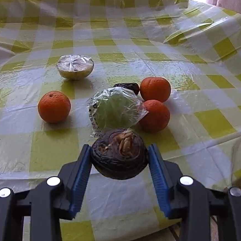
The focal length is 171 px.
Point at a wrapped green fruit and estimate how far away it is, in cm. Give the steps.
Location: (114, 110)
Edges: (89, 115), (142, 102)
Apparent size = √((142 − 89)² + (115 − 102)²) = 55 px
Physical size ≈ 6.0 cm
Depth = focal length × physical size / apparent size = 171 × 6.0 / 55 = 18.7 cm
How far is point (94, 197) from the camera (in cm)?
13.9
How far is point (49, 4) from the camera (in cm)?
44.6
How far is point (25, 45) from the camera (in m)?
0.388
